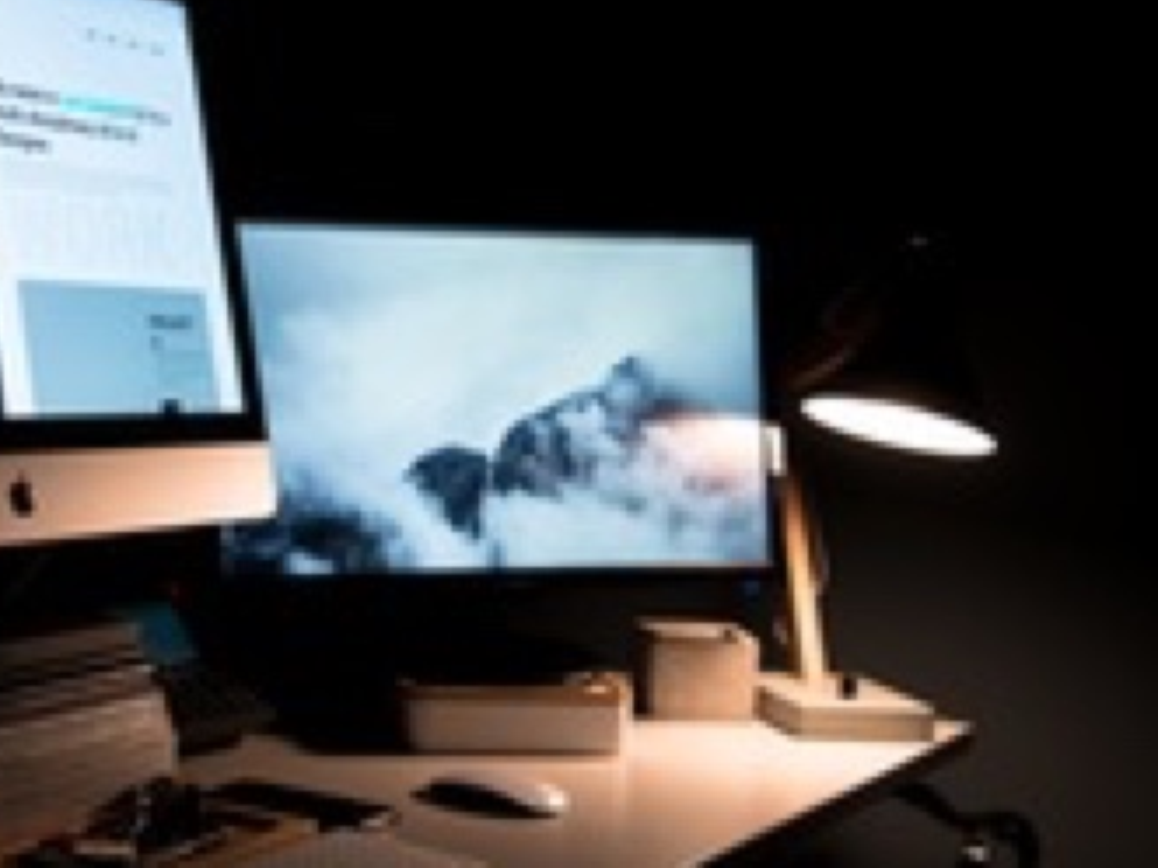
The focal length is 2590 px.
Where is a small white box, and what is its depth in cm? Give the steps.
Location: (519, 715)
Edges: (404, 719), (627, 712)
Span in pixels = √((627 - 404)² + (719 - 712)²) = 223 px
Actual span ≈ 19.1 cm
Depth = focal length × actual span / span in pixels = 2590 × 19.1 / 223 = 221.8 cm
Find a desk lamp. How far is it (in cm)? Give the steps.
Location: (876, 404)
Edges: (820, 736), (911, 239)
Span in pixels = √((911 - 820)² + (736 - 239)²) = 505 px
Actual span ≈ 46.0 cm
Depth = focal length × actual span / span in pixels = 2590 × 46.0 / 505 = 235.9 cm
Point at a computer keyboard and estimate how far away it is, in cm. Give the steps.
Location: (211, 705)
Edges: (159, 684), (264, 726)
Span in pixels = √((264 - 159)² + (726 - 684)²) = 113 px
Actual span ≈ 9.6 cm
Depth = focal length × actual span / span in pixels = 2590 × 9.6 / 113 = 220.0 cm
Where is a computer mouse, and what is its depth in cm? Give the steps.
Location: (495, 792)
Edges: (421, 789), (568, 799)
Span in pixels = √((568 - 421)² + (799 - 789)²) = 147 px
Actual span ≈ 11.5 cm
Depth = focal length × actual span / span in pixels = 2590 × 11.5 / 147 = 202.6 cm
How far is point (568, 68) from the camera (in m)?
2.80
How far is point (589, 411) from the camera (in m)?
2.42
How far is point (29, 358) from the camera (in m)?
1.97
